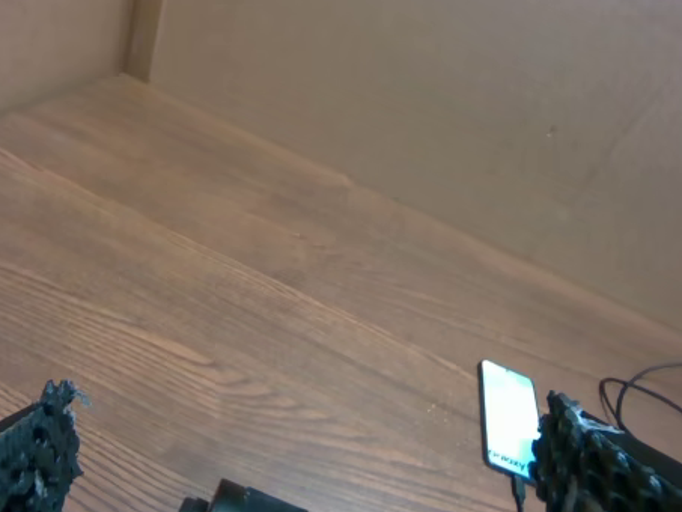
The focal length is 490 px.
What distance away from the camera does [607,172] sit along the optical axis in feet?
2.790

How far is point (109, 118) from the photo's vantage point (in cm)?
78.7

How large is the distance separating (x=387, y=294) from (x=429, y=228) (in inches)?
9.90

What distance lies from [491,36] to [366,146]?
0.894ft

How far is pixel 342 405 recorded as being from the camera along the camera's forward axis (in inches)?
20.53

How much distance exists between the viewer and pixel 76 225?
571 millimetres

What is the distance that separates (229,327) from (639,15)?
73.1 cm

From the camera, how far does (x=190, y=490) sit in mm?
394

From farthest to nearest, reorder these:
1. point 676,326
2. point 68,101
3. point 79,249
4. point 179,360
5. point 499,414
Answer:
point 676,326 → point 68,101 → point 499,414 → point 79,249 → point 179,360

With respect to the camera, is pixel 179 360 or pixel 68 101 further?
pixel 68 101

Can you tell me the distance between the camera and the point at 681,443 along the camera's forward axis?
2.281 ft

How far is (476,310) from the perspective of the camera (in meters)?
0.756

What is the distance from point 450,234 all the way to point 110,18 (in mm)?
731

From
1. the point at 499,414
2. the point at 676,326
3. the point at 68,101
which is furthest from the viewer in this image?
the point at 676,326

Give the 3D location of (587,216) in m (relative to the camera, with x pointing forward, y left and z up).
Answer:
(0.894, -0.438, 0.071)

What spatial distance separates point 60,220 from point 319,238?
35.3cm

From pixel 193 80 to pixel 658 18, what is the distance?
76.7cm

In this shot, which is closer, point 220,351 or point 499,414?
point 220,351

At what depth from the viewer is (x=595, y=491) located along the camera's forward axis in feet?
0.273

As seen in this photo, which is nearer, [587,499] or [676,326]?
[587,499]

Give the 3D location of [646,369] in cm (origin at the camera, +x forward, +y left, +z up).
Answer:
(81.1, -49.0, -18.3)

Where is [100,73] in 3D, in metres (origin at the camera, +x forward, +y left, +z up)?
(0.883, 0.451, 0.342)

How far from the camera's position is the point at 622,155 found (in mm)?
833
